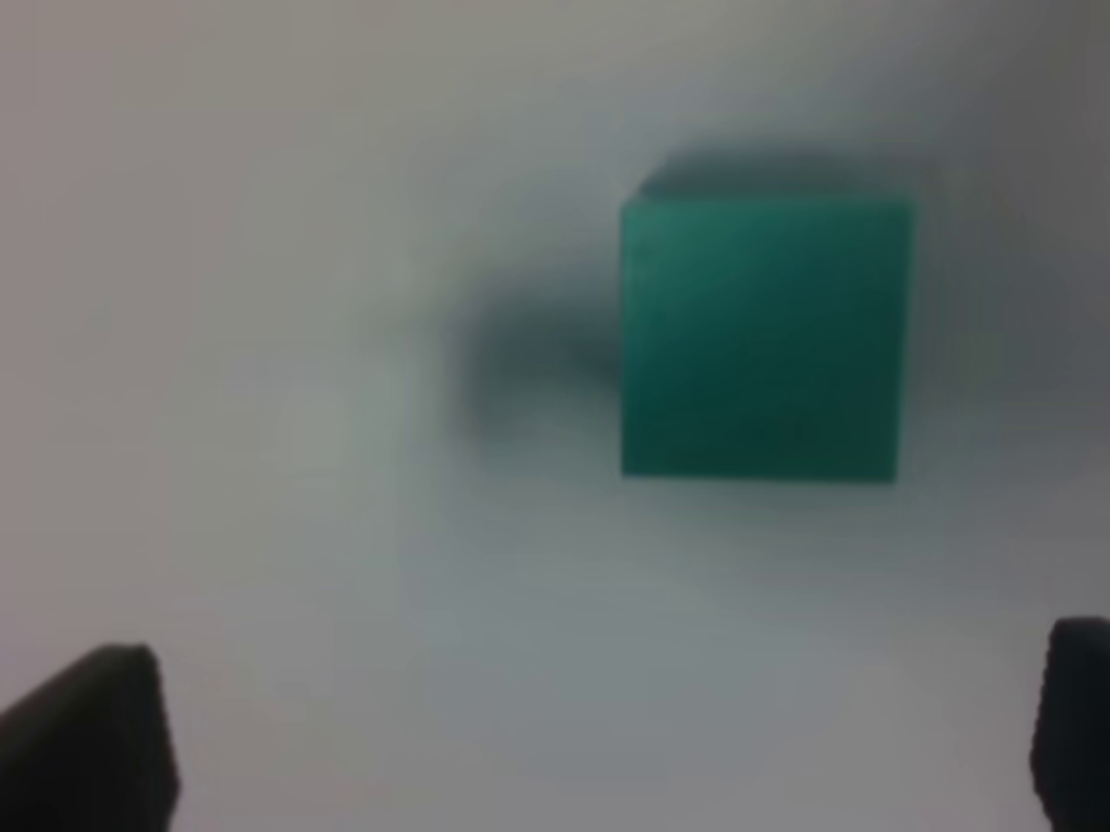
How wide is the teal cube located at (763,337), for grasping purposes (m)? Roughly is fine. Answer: 0.04 m
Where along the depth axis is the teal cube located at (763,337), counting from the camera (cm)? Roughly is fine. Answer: 15 cm
